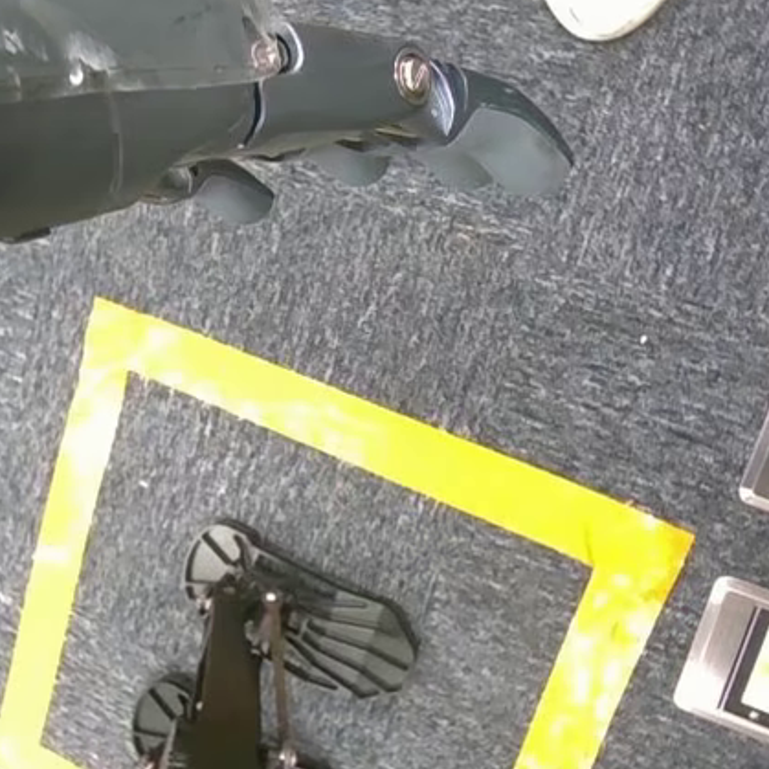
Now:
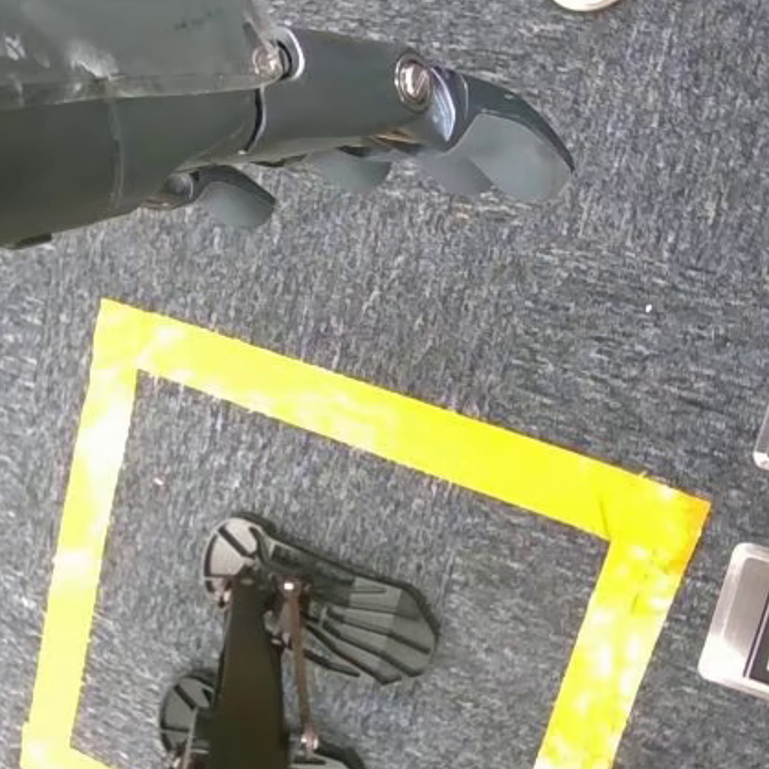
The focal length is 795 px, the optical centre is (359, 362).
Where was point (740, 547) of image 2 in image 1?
[721, 580]
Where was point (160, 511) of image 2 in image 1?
[144, 513]
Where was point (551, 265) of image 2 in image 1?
[549, 290]
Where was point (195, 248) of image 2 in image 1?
[192, 253]
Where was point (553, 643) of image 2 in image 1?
[531, 665]
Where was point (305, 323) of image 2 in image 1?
[300, 334]
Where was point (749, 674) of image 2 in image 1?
[724, 706]
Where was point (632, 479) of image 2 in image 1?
[618, 508]
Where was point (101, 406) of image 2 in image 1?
[90, 405]
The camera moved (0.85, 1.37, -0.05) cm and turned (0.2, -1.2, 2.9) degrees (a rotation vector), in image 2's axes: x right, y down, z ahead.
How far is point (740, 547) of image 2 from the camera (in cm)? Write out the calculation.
In image 1: (721, 580)
Lens distortion: small
Without the rotation = (721, 580) rotated by (-0.2, 1.2, -2.9) degrees = (752, 566)
Shift in y = 566 − 547 = 19 px
Pixels from centre = 566 − 362 = 204 px
Depth = (focal length × move down − pixels from centre × move ahead) ÷ shift = (795 × 1.37 − 204 × (-0.05)) ÷ 19 = (1089.15 − (-10.2)) ÷ 19 = 1099.35 ÷ 19 = 57.9 cm
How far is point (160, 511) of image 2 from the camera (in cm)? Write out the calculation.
In image 1: (144, 513)
Lens distortion: small
Without the rotation = (144, 513) rotated by (-0.2, 1.2, -2.9) degrees = (170, 525)
Shift in y = 525 − 511 = 14 px
Pixels from centre = 525 − 362 = 163 px
Depth = (focal length × move down − pixels from centre × move ahead) ÷ shift = (795 × 1.37 − 163 × (-0.05)) ÷ 14 = (1089.15 − (-8.15)) ÷ 14 = 1097.3 ÷ 14 = 78.4 cm
